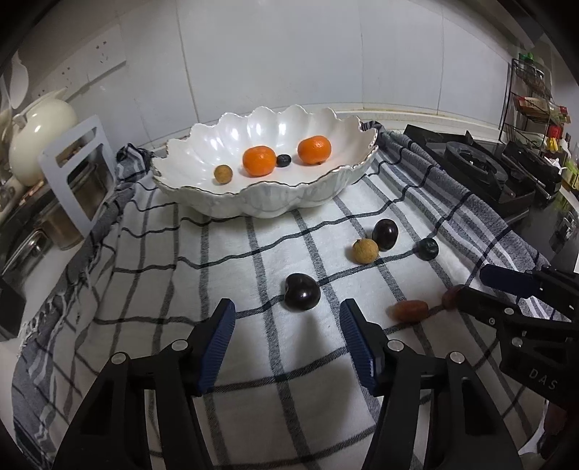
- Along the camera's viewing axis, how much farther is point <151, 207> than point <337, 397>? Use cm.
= 16.6
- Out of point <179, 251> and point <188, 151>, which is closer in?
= point <179, 251>
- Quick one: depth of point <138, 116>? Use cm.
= 29.7
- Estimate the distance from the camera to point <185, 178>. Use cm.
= 25.6
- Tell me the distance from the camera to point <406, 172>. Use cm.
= 27.4
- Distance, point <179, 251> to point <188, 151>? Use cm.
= 16.6
